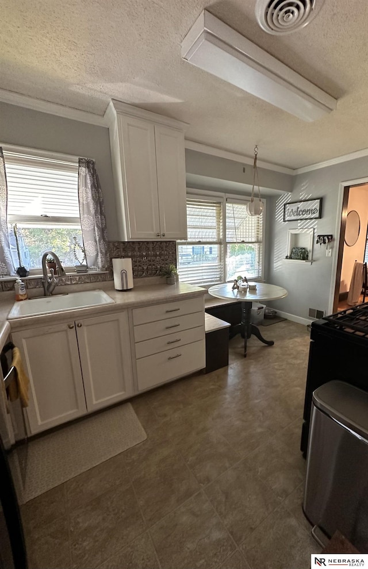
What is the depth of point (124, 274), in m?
2.035
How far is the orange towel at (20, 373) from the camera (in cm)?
113.5
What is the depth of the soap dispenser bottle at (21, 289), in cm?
173.1
